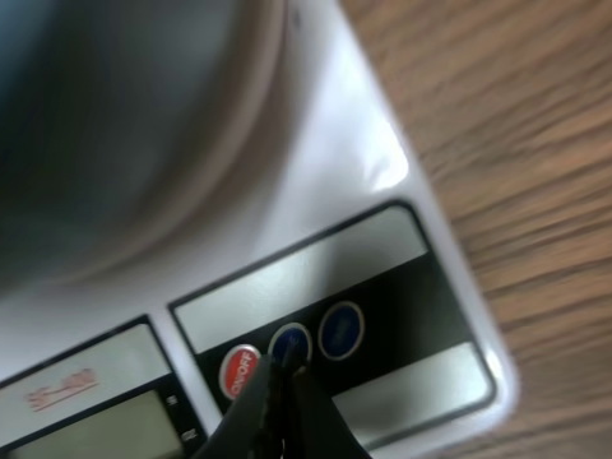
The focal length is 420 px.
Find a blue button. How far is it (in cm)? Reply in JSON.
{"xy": [343, 320], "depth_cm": 10.4}
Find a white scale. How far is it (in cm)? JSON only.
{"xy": [93, 369], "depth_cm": 11.4}
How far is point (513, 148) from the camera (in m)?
0.116
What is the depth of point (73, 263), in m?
0.109
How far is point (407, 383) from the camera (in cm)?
10.3
